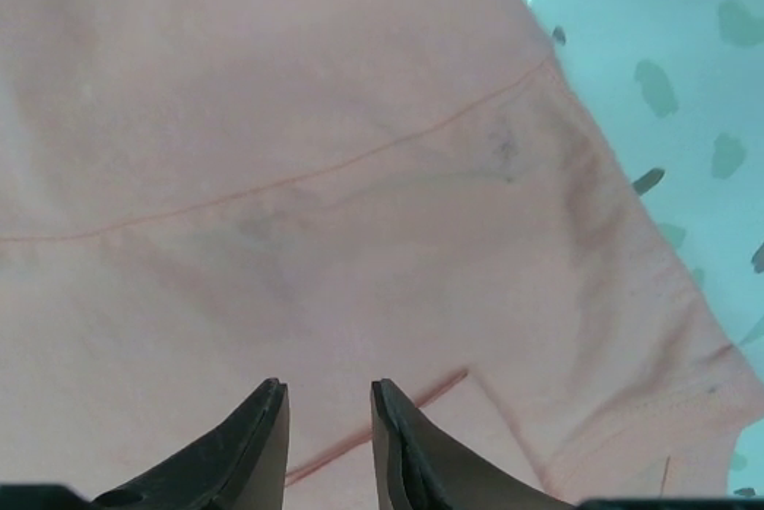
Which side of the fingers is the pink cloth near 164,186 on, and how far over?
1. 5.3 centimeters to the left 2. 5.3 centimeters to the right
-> 1
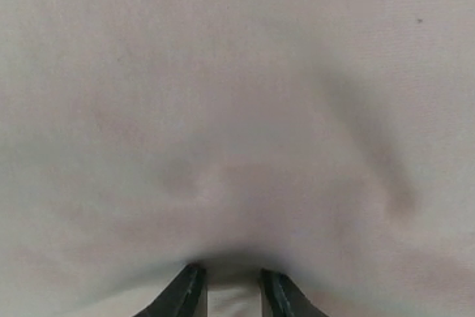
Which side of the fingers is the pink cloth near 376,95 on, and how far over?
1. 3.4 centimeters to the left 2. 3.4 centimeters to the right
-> 2
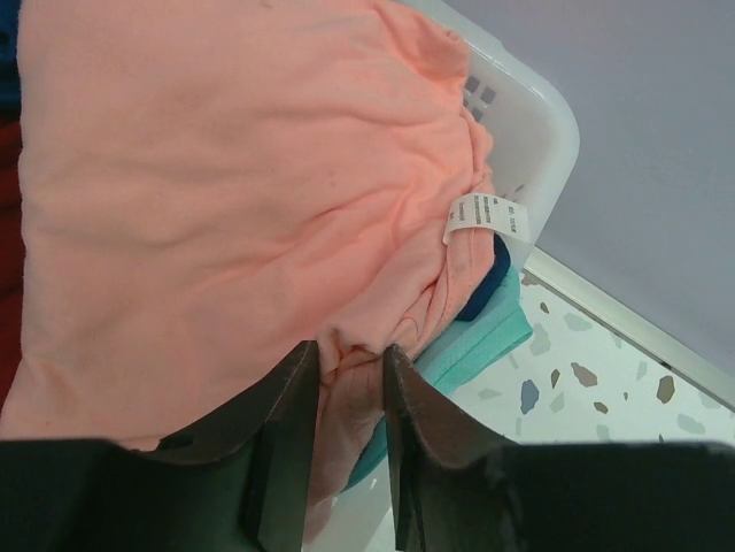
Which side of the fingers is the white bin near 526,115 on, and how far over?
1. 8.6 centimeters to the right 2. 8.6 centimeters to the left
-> 1
